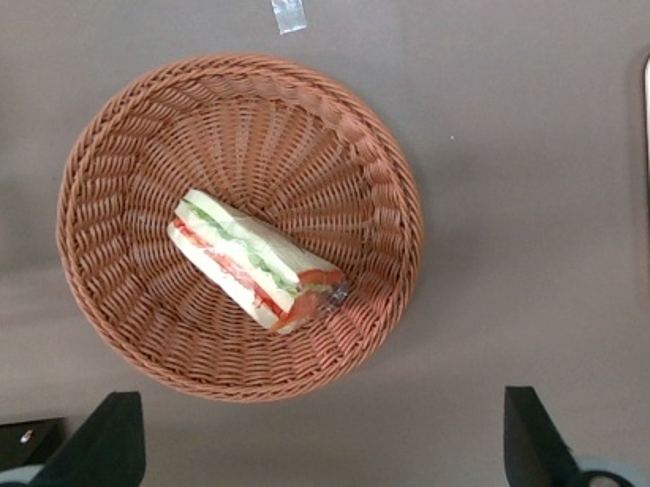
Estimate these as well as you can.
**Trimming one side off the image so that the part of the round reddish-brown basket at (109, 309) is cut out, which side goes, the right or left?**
left

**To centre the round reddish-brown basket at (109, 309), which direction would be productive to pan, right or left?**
left

